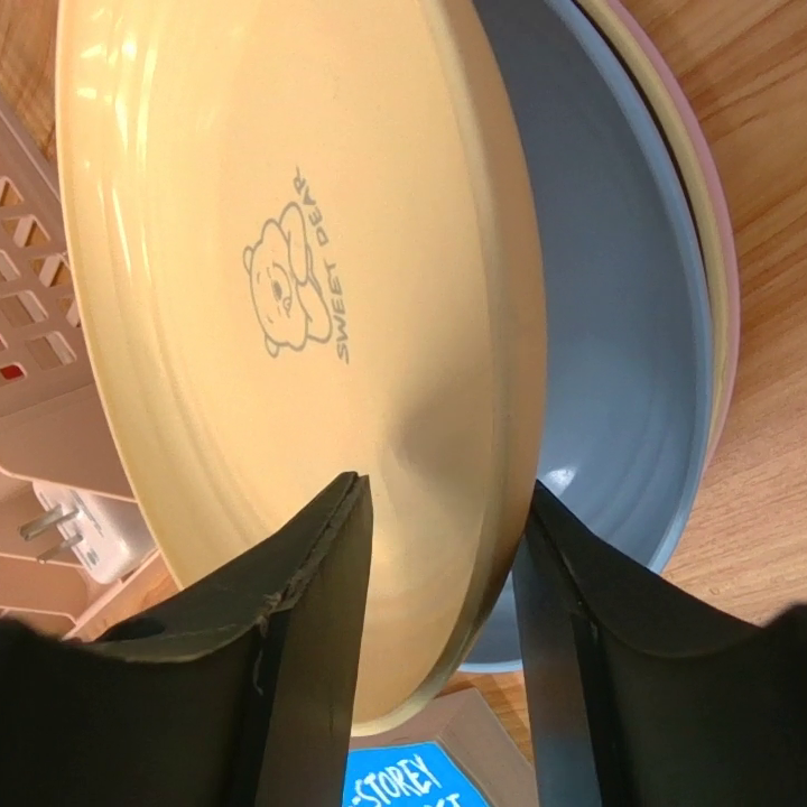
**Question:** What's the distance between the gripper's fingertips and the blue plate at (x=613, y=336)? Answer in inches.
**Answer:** roughly 2.2 inches

